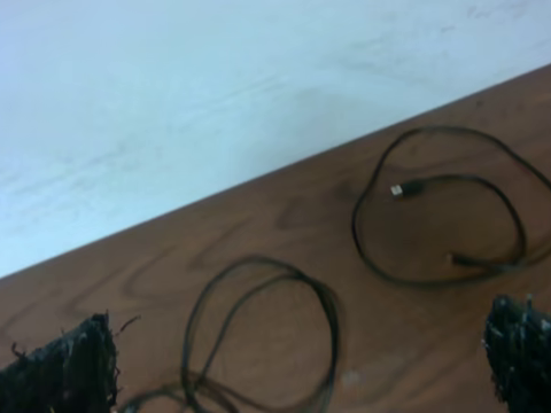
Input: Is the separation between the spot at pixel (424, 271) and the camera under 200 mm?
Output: no
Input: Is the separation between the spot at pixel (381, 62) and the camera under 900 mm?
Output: yes
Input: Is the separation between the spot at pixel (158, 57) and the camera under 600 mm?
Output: yes
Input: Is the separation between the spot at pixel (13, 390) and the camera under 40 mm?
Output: no
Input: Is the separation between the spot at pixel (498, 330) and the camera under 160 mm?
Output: yes
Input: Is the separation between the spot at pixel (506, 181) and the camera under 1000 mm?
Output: yes
